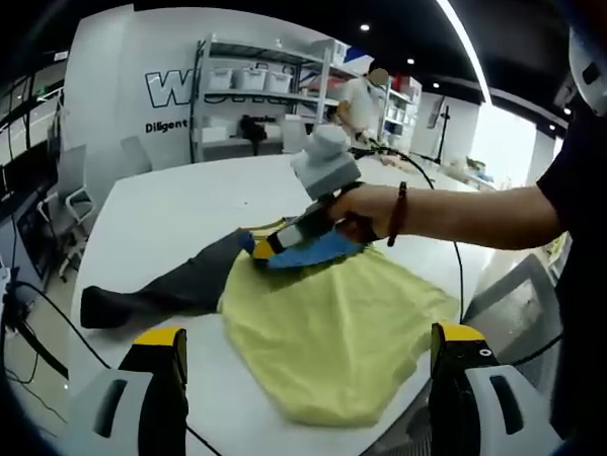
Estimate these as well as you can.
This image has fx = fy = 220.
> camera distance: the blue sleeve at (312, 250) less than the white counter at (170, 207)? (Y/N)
Y
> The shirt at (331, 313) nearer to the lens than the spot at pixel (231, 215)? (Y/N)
Y
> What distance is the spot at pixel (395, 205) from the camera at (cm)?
21.0 centimeters.
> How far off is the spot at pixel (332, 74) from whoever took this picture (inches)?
It's roughly 106.3 inches from the lens.
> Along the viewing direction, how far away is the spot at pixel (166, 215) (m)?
About 0.497 meters.
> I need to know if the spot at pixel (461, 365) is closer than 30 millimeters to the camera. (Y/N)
N
